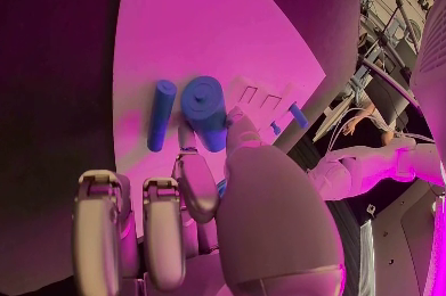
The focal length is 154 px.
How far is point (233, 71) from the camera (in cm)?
13.3
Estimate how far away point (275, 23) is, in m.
0.12
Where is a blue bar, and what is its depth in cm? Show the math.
Location: (161, 114)
Endpoints: (153, 150), (167, 81)
Apparent size = sqrt((167 - 153)^2 + (150 - 81)^2) = 70 px
Physical size: about 4.9 cm
Distance = focal length * physical size / apparent size = 154 * 4.9 / 70 = 10.8 cm
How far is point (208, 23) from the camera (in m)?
0.09
